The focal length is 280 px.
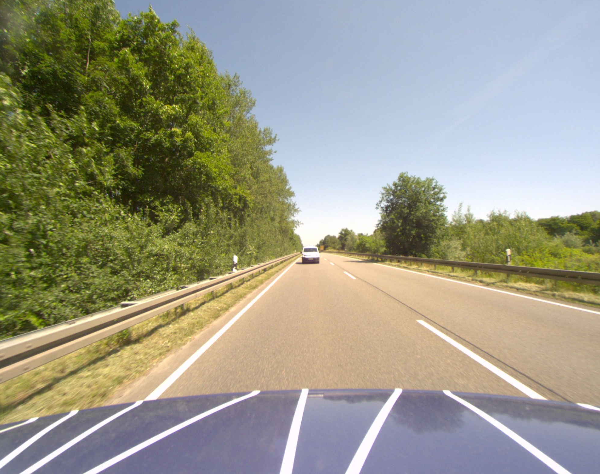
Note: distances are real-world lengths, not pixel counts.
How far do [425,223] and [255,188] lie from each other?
54.7 feet

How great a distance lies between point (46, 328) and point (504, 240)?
131 ft

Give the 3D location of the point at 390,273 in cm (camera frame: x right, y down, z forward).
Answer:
(551, 222, 1650)

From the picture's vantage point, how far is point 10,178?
5.27m

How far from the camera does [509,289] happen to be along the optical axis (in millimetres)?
9092

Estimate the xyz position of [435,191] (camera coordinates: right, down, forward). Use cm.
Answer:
(1286, -428, 2608)

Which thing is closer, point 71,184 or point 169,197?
point 71,184

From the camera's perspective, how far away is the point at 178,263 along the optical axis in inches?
377

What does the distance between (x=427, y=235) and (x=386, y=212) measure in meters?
4.88

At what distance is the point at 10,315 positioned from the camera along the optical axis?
15.5 ft

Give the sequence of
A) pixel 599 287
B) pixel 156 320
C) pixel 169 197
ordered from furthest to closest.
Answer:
1. pixel 169 197
2. pixel 599 287
3. pixel 156 320

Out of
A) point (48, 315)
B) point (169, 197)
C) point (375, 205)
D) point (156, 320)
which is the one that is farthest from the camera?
point (375, 205)

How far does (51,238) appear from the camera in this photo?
229 inches

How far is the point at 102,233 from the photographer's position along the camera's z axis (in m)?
8.23

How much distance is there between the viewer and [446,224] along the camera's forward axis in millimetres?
26401

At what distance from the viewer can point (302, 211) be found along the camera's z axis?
59.3 meters

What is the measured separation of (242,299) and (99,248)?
415 cm

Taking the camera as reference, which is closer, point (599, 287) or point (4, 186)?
point (4, 186)

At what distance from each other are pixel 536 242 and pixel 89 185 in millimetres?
38835

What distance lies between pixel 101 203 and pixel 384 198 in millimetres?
24879

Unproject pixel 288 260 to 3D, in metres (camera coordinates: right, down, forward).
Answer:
(-1.39, 3.00, 34.11)

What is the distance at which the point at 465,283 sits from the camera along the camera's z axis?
11260mm

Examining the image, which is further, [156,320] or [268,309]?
[268,309]
